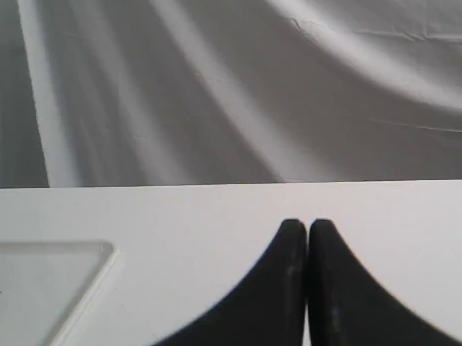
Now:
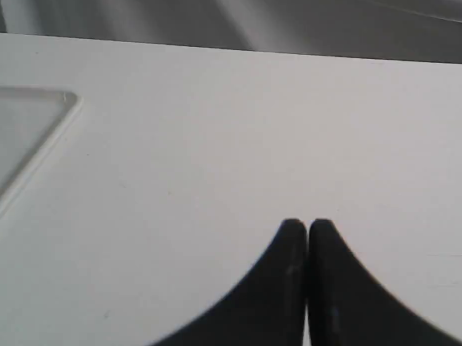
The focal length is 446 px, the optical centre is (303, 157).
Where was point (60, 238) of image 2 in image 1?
out of view
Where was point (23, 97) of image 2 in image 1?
[64, 250]
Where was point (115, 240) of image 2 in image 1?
out of view
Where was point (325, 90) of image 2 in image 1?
[347, 216]
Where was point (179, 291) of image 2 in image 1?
out of view
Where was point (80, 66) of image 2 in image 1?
[117, 214]
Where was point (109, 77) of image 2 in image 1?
[143, 223]
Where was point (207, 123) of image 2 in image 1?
[236, 261]
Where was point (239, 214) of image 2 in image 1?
out of view
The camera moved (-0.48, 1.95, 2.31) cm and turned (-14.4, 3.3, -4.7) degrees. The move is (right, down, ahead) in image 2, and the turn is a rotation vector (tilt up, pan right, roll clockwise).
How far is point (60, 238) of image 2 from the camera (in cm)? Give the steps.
Match in image 1: out of view, so can't triangulate
Depth: about 33.6 cm
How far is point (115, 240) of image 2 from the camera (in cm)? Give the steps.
Match in image 1: out of view, so can't triangulate
Depth: about 34.1 cm
